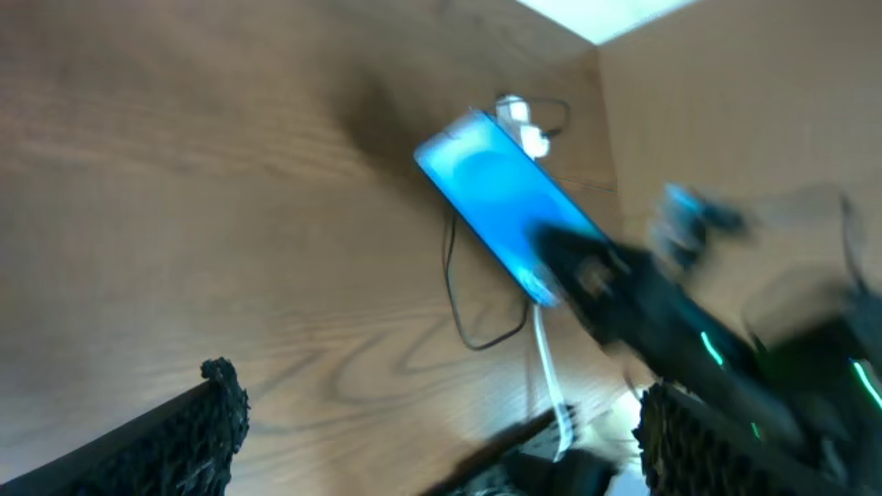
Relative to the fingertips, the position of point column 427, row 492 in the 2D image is lower.
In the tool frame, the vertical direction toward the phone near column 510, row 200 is down.
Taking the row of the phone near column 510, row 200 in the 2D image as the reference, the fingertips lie below it.
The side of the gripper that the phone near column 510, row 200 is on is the right.
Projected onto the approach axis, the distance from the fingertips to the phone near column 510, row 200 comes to 27 centimeters.
